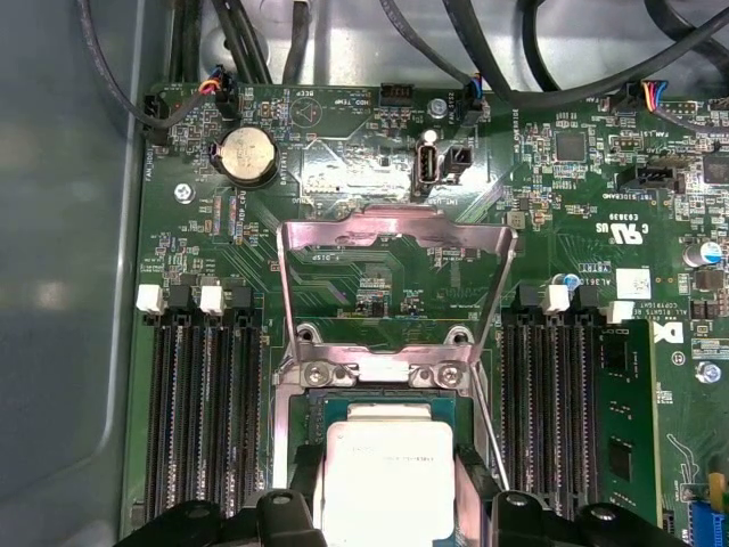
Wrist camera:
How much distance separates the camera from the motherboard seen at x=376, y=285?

16.6cm

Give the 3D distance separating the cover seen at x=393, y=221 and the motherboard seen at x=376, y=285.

5.5cm

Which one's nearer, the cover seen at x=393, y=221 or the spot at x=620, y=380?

The cover seen at x=393, y=221

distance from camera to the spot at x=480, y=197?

17.0cm

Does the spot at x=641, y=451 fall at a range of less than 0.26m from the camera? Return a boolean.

True

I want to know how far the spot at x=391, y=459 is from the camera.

15.0cm

